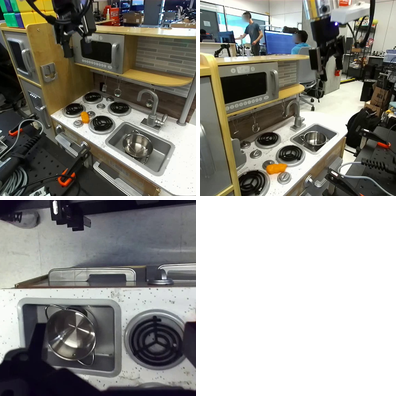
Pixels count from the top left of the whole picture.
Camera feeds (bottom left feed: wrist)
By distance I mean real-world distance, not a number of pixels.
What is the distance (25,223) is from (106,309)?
0.726 m

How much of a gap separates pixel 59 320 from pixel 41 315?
5.8 centimetres

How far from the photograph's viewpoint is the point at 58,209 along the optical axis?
0.381 metres

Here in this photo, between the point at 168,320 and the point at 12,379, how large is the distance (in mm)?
478

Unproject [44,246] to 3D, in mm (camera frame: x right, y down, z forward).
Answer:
(-252, -243, 1175)

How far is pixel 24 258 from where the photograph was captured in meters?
1.205

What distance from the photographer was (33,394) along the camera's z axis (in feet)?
0.322

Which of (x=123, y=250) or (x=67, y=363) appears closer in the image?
(x=67, y=363)

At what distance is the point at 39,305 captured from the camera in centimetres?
64.6

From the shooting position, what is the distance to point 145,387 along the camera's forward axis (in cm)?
58.9

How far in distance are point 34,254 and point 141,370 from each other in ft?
2.680

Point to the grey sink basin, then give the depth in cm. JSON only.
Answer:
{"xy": [117, 334], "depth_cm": 58.3}

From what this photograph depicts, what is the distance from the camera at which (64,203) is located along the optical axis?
39.5 centimetres

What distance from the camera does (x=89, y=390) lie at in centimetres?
8.6

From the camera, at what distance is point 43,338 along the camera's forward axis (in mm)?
132

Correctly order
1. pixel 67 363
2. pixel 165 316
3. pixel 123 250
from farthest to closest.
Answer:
pixel 123 250
pixel 67 363
pixel 165 316

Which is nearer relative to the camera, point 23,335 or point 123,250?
point 23,335

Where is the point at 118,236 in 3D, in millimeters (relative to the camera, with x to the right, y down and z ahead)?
(86, -266, 1106)
